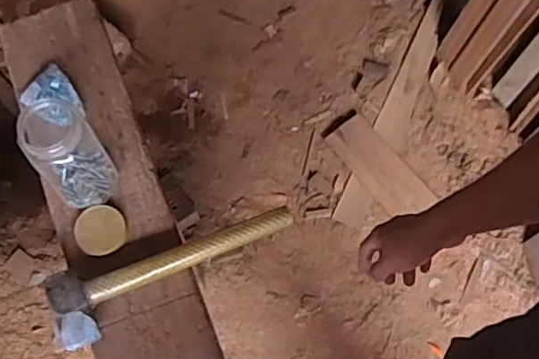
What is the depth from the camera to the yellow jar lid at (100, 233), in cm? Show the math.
Edges: (72, 230), (127, 230)
Real span parallel to the image plane ≈ 6.7 cm
Apparent span = 127 − 72 = 55 px
Focal length ≈ 610 px
Depth = focal length × real span ÷ apparent span = 610 × 6.7 ÷ 55 = 74.3 cm
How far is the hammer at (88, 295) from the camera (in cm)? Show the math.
Edges: (45, 297), (293, 223)
Real span parallel to the image plane ≈ 30.4 cm
Apparent span = √((293 − 45)² + (297 − 223)²) = 259 px
Depth = focal length × real span ÷ apparent span = 610 × 30.4 ÷ 259 = 71.6 cm
